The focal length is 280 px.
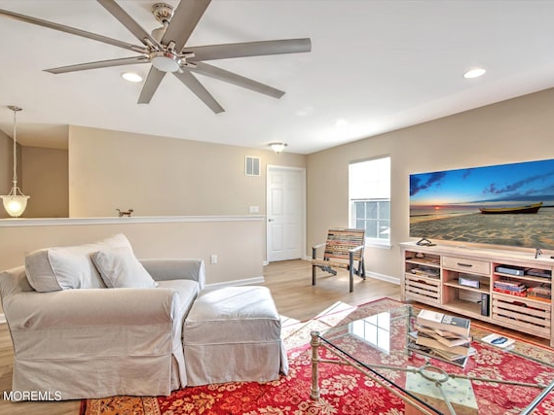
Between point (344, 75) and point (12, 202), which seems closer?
point (344, 75)

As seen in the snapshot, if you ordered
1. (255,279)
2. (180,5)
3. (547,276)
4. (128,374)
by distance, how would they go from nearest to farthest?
(180,5)
(128,374)
(547,276)
(255,279)

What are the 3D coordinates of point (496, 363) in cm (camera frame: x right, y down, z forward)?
(123, 88, 155)

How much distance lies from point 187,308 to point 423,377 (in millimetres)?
1549

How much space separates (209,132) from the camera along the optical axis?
433 cm

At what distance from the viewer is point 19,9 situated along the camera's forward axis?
62.7 inches

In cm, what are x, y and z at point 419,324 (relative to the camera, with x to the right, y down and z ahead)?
(88, 72, 170)

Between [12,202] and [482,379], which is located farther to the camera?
[12,202]

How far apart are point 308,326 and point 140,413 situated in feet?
5.13

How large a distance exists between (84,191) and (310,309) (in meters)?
3.58

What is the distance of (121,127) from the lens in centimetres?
404

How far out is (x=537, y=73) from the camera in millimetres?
2403

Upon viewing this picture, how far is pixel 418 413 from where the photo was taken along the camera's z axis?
1367 millimetres

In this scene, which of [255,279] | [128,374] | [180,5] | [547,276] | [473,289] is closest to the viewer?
[180,5]

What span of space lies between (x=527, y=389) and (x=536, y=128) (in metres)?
2.61

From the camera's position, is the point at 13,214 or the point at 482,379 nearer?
the point at 482,379

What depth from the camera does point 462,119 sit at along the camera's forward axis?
3.39m

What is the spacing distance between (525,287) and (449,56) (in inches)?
85.2

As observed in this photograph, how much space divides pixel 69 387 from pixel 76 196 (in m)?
3.05

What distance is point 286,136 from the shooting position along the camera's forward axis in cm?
452

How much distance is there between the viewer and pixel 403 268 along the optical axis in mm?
3382

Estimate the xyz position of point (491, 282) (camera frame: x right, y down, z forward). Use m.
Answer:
(2.07, 0.72, 2.67)

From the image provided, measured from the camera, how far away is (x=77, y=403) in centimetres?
167
